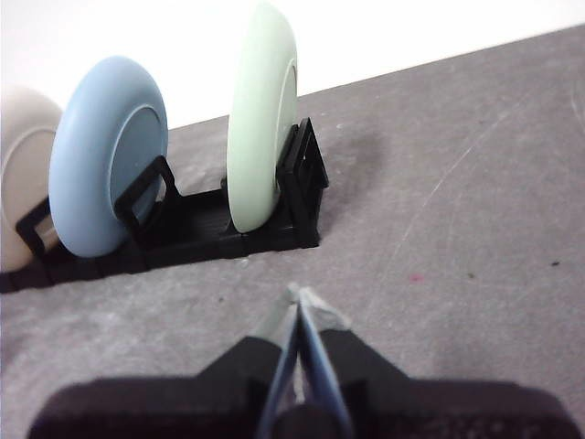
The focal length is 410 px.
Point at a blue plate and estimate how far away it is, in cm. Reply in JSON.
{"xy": [112, 130], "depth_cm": 34.7}
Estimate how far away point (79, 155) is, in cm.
32.2
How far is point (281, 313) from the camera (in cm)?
10.9
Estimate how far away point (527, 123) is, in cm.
43.2
